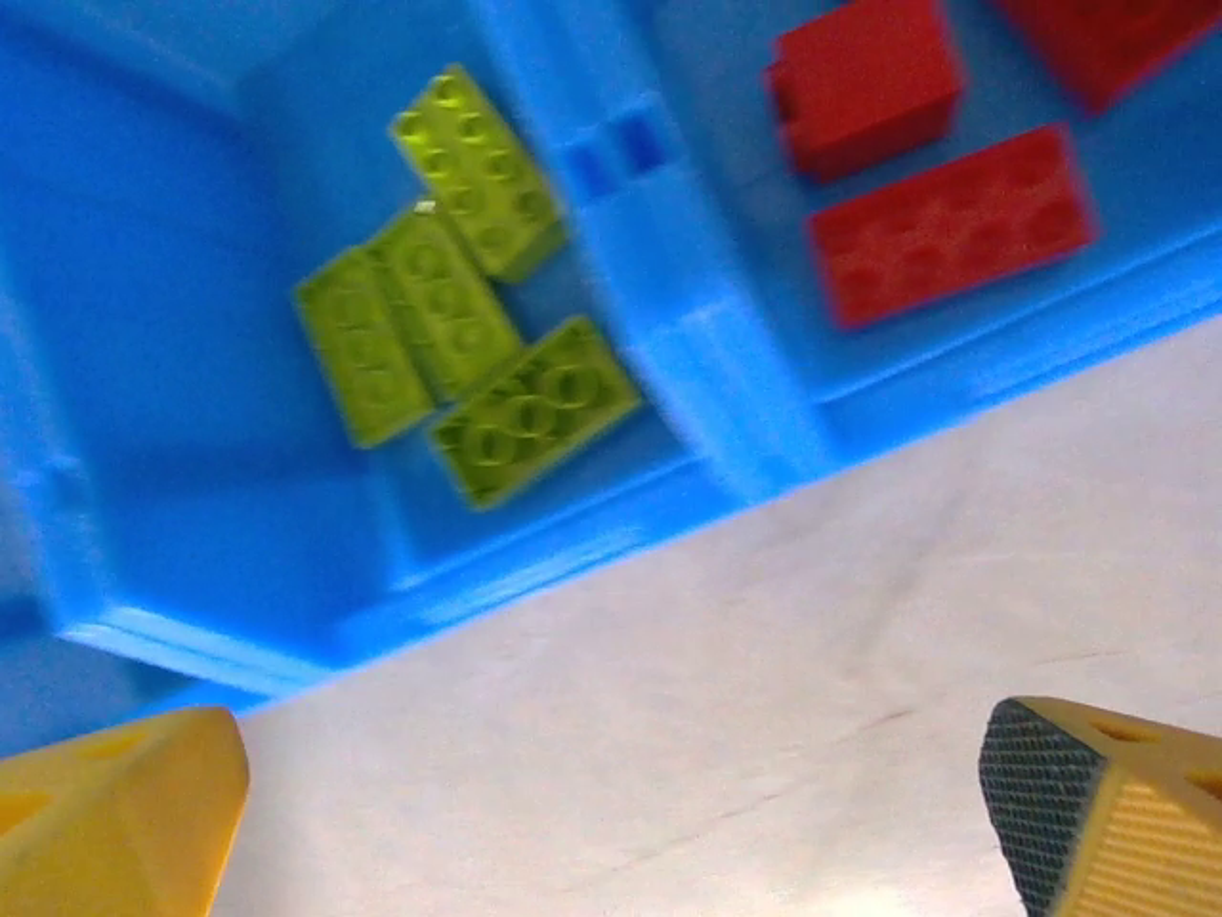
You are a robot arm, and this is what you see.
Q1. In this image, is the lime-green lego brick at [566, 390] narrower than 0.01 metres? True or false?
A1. false

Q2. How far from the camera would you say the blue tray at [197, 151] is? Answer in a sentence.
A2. Looking through the camera, the blue tray at [197, 151] is about 0.262 metres away.

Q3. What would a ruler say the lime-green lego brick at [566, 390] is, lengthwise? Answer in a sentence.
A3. Tip to tip, the lime-green lego brick at [566, 390] measures about 0.065 metres.

